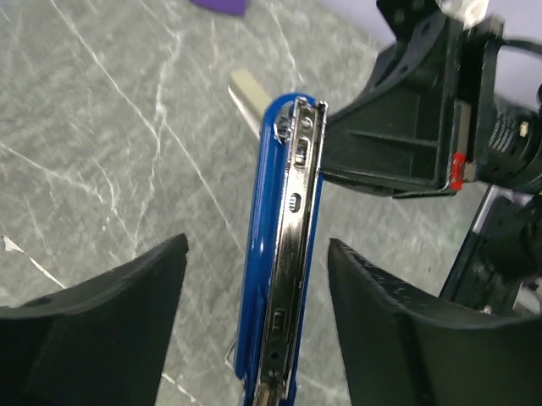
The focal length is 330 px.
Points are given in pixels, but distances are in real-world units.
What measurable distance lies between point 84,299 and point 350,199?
1.294 ft

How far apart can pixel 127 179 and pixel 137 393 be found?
33.7 cm

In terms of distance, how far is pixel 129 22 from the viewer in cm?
49.0

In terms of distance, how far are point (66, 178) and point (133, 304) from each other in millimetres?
355

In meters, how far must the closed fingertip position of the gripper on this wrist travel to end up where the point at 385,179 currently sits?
0.080

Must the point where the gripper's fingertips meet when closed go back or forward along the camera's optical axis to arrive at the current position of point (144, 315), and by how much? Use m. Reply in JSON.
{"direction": "back", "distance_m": 0.050}

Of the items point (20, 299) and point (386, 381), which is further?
point (20, 299)

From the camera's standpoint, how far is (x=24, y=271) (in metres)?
0.335

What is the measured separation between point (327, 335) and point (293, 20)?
497 millimetres

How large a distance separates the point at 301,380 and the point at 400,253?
0.197m

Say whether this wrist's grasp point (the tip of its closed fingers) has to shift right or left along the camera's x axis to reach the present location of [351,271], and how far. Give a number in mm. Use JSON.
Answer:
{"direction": "right", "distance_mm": 32}

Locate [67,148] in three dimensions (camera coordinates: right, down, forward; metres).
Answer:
(-0.243, -0.068, 0.395)

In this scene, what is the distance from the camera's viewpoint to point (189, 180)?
0.408 metres

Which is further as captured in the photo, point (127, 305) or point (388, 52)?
point (388, 52)

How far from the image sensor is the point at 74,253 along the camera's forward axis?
35.1 centimetres

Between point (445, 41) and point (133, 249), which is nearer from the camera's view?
point (445, 41)

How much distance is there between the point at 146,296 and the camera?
0.100 m

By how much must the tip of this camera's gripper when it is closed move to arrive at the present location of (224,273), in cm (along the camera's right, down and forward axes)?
(-4.5, 5.9, 22.3)

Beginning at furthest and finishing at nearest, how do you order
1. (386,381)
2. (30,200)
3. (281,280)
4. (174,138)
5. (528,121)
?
1. (174,138)
2. (30,200)
3. (528,121)
4. (281,280)
5. (386,381)

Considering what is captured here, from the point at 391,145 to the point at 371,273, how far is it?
0.103 meters

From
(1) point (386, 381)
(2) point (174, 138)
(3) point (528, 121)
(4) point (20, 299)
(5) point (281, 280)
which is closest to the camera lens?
(1) point (386, 381)

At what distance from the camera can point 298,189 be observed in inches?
5.96

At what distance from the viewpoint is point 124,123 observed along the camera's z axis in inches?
16.63

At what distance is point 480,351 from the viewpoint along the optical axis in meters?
0.047

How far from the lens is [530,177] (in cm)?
21.4

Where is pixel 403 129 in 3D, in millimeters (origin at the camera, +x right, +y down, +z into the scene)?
(75, -42, 186)

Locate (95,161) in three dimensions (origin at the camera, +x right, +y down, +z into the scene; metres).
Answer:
(-0.210, -0.053, 0.395)
